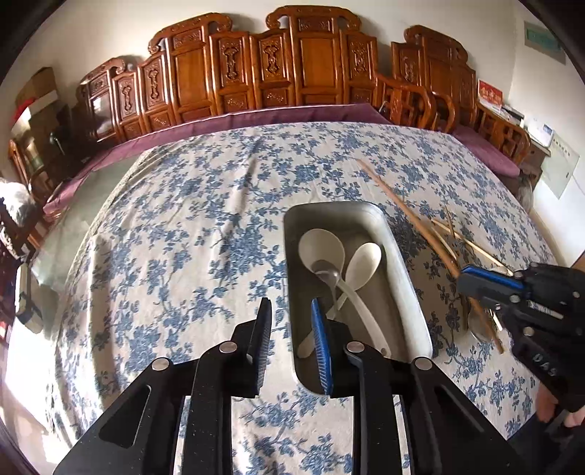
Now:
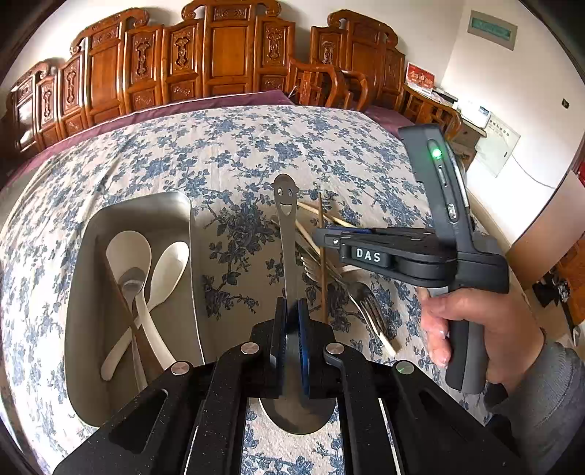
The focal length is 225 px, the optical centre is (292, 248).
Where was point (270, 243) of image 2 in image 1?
[423, 250]
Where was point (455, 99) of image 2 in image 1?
[522, 117]
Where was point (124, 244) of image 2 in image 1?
[316, 240]
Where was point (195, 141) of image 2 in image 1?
[331, 153]
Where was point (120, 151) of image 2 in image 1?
[251, 151]
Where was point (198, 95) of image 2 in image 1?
[291, 103]
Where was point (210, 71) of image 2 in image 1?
[302, 80]
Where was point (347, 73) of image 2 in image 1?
[435, 94]
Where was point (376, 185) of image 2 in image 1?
[479, 209]
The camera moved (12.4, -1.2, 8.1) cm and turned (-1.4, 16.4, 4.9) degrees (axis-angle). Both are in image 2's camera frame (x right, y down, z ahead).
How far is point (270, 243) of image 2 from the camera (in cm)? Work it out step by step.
Match in image 1: (423, 250)
Lens distortion: too large to triangulate
Depth by eye ≈ 24.4 cm
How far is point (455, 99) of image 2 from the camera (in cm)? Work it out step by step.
Match in image 1: (522, 117)
Lens distortion: too large to triangulate
Depth by eye ≈ 111.8 cm
